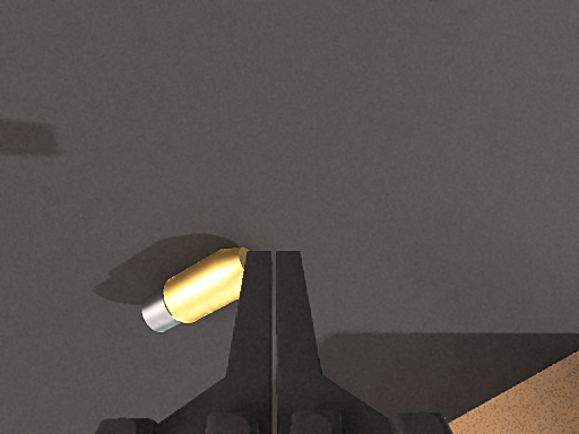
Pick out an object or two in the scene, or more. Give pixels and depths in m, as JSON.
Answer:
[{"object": "plug", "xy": [196, 291], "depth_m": 0.144}]

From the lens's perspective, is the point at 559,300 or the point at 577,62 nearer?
the point at 577,62

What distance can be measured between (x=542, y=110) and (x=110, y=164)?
0.402 feet

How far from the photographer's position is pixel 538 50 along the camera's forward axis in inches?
4.51

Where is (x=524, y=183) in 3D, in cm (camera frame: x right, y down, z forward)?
(7.2, -1.0, 13.9)

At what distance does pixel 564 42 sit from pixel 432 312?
0.102 meters

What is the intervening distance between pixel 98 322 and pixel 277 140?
10.5 centimetres

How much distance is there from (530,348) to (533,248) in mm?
59

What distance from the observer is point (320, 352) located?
0.189 meters

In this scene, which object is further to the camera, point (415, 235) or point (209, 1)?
point (415, 235)

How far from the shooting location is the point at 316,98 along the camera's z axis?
0.122 m

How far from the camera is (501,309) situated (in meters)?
0.175

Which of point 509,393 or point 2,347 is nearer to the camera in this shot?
point 2,347

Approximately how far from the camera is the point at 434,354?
19.1 cm

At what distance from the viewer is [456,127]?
0.418 ft

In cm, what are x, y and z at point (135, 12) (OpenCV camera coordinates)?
(-3.7, -4.8, 10.8)

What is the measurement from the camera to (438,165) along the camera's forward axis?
0.135 metres

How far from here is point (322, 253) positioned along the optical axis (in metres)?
0.156
